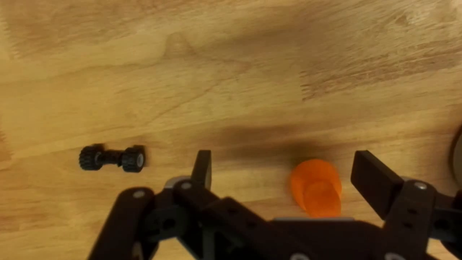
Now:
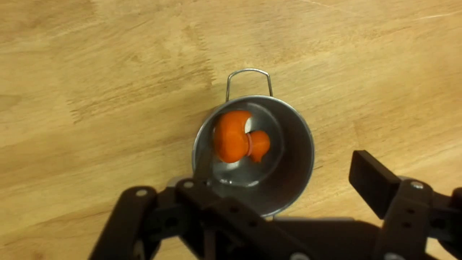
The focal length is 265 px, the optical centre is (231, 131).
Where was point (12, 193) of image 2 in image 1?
[223, 168]
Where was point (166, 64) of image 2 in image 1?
[445, 29]
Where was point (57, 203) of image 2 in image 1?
[265, 184]
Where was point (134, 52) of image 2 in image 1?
[403, 11]
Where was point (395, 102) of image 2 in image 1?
out of view
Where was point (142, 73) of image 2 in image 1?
[405, 41]
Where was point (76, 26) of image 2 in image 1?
out of view
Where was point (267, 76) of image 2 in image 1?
out of view
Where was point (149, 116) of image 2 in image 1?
[398, 101]
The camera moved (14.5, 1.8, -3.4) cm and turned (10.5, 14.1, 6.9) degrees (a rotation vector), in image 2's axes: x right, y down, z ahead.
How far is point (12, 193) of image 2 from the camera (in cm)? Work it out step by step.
Same point in image 1: (223, 168)
Lens distortion: small
With the camera's turn undone = (223, 168) rotated by (-10.5, -14.1, -6.9) degrees = (162, 227)
Parallax in x = 162 - 12 = 150 px
Pixels from centre = 162 - 231 = -69 px
Depth = (focal length · move right - pixels from centre · move ahead) / parallax = (265 · 14.5 - (-69) · (-3.4)) / 150 = (3842.5 - 234.6) / 150 = 3607.9 / 150 = 24.1 cm
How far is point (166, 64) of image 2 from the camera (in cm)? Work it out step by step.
Same point in image 1: (445, 29)
Lens distortion: small
With the camera's turn undone = (445, 29) rotated by (-10.5, -14.1, -6.9) degrees = (338, 75)
Parallax in x = 338 - 166 = 172 px
Pixels from centre = 338 - 231 = 107 px
Depth = (focal length · move right - pixels from centre · move ahead) / parallax = (265 · 14.5 - 107 · (-3.4)) / 172 = (3842.5 - (-363.8)) / 172 = 4206.3 / 172 = 24.5 cm
